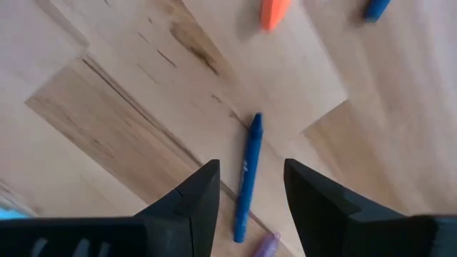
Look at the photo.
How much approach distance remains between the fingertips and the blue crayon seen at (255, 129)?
Along where the gripper points, the separation between its tips and the blue crayon seen at (255, 129) is 1.0 in.
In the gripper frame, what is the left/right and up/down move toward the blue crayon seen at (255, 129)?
The sideways and vertical offset from the gripper's axis to the blue crayon seen at (255, 129) is 0.1 in right and 0.4 in up.
